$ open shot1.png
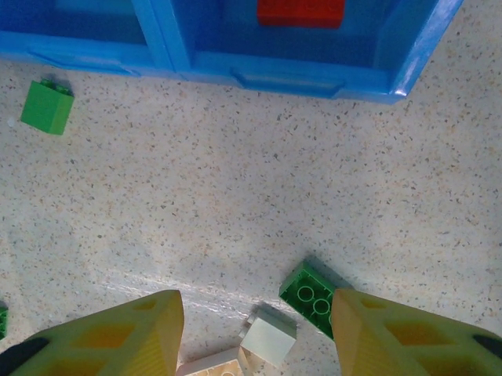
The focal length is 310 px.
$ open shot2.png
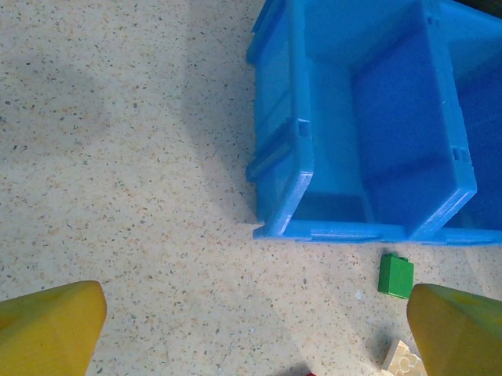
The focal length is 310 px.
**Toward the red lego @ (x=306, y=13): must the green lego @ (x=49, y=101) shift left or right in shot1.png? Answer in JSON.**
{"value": "right"}

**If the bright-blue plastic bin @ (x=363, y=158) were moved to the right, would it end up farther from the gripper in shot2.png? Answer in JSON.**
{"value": true}

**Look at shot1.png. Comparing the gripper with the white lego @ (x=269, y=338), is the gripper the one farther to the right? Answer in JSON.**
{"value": false}

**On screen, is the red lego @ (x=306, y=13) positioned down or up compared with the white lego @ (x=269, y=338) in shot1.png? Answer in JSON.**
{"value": "up"}

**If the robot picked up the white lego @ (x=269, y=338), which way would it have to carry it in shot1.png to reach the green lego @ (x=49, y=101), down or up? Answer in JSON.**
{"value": "up"}

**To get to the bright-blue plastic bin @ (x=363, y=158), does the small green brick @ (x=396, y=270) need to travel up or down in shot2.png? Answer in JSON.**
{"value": "up"}

